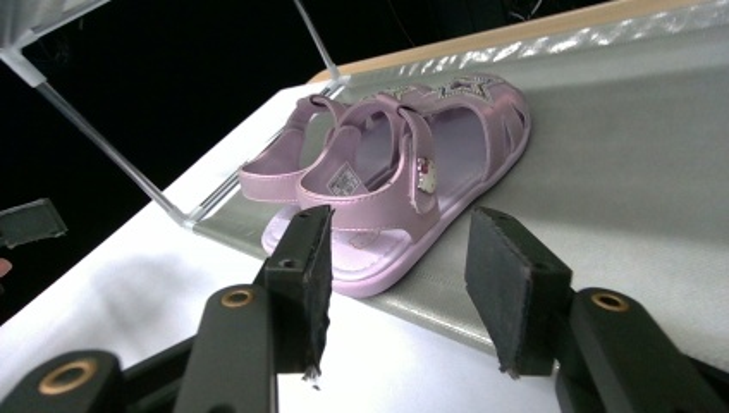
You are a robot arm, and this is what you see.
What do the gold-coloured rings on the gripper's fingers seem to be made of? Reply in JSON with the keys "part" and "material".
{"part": "gold-coloured rings on the gripper's fingers", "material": "metal"}

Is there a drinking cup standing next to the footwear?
No, there is no cup beside the footwear.

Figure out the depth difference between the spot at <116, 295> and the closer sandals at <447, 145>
~8.9 centimeters

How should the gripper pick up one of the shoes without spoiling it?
Grip it gently by the heel strap or the sole, and avoid scraping the decorations.

